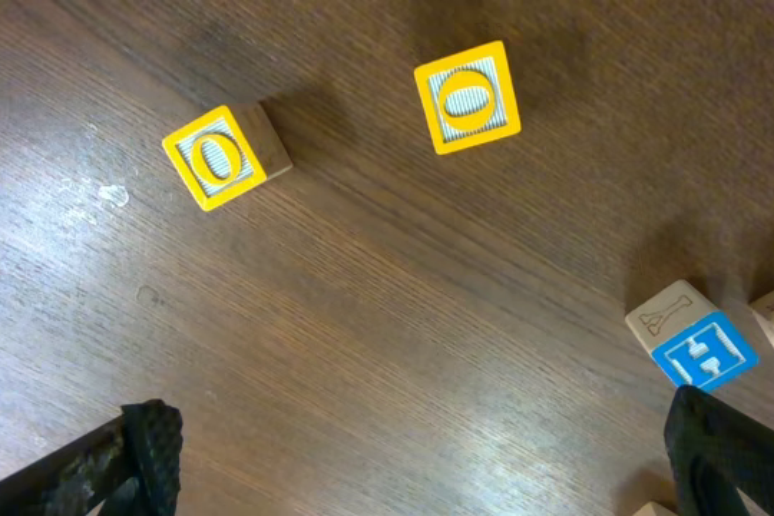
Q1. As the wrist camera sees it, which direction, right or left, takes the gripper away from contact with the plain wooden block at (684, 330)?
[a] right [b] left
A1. [b]

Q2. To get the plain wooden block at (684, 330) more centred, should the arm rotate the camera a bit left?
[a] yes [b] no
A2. [b]

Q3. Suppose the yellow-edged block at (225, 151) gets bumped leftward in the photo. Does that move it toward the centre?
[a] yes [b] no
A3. [b]

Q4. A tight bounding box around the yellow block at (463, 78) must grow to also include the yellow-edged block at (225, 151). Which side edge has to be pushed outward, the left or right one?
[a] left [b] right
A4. [a]

